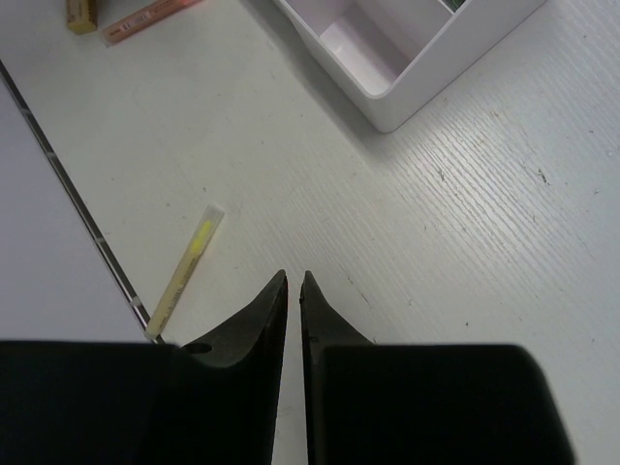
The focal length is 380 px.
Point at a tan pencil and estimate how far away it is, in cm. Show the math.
Position in the image: (184, 271)
Opposite edges: (148, 336), (217, 207)
Size in pixels = sqrt((217 - 148)^2 + (336 - 207)^2) = 146 px
True size: about 11.9 cm
Distance from the camera = focal length * true size / size in pixels = 380 * 11.9 / 146 = 31.0 cm
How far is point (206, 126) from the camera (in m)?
0.30
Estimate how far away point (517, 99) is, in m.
0.24
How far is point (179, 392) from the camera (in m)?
0.03
